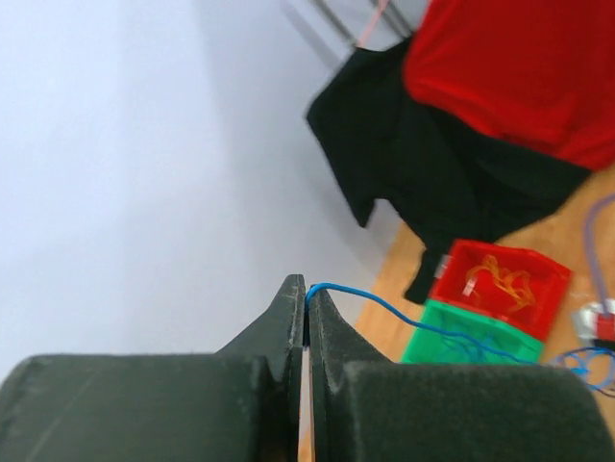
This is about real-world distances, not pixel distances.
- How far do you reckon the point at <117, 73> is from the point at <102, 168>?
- approximately 14.1 centimetres
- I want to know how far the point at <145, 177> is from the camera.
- approximately 64.0 centimetres
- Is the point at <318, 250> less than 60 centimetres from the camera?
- no
